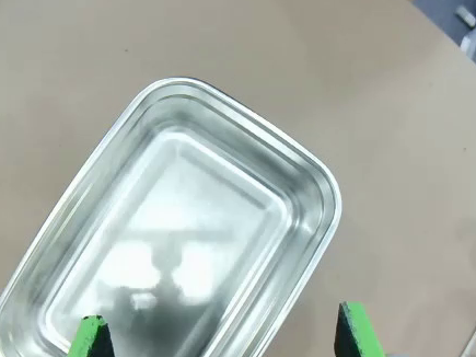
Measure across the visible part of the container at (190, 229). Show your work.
Actual size ≈ 13.1 cm
Edge pixels: (62, 197), (272, 336)
Size in pixels = √((272 − 62)² + (336 − 197)²) = 252 px
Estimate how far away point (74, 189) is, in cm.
19.8
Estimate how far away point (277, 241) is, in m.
0.257
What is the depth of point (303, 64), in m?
0.273
